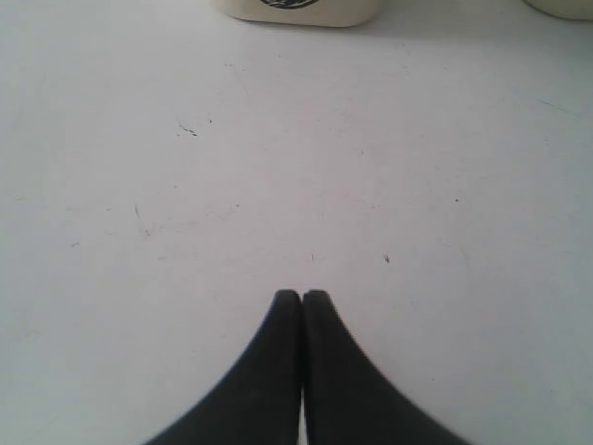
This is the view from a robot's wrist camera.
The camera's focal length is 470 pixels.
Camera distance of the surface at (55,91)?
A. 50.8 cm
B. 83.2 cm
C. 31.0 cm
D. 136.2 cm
C.

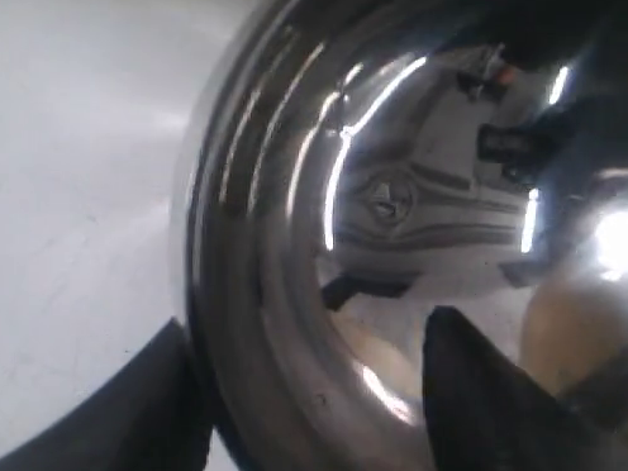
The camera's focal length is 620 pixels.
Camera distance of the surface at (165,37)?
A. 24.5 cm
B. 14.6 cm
B.

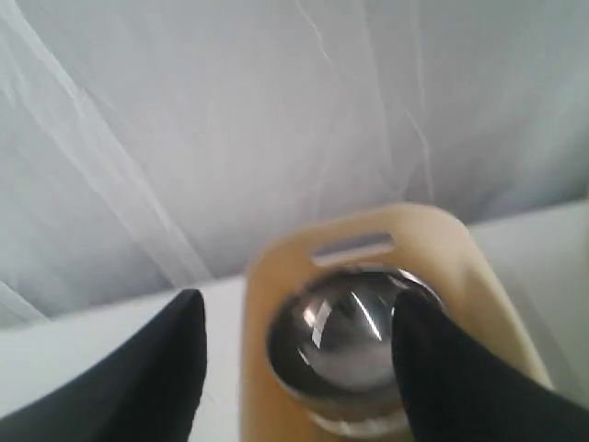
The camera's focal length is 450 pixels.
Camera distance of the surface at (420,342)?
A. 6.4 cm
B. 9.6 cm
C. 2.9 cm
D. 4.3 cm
B.

